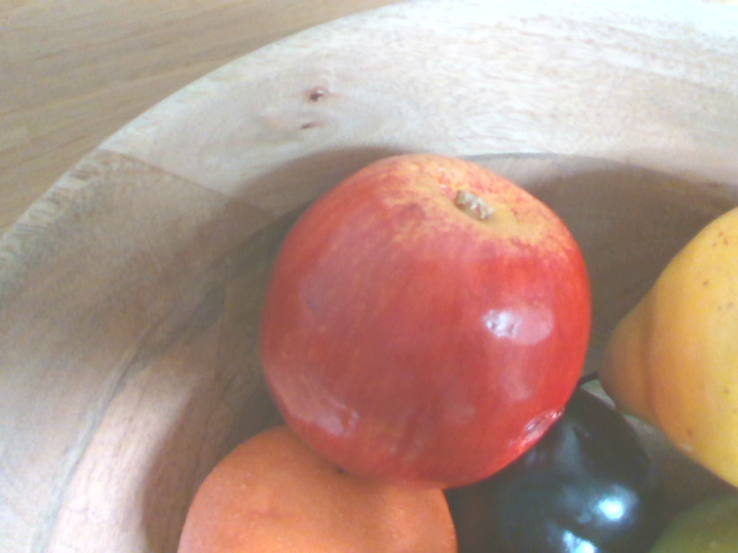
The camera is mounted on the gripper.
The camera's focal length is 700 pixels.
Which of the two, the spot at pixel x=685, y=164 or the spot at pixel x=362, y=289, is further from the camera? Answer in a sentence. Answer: It's the spot at pixel x=685, y=164.
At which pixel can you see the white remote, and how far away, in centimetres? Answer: No white remote in view, so I can't say.
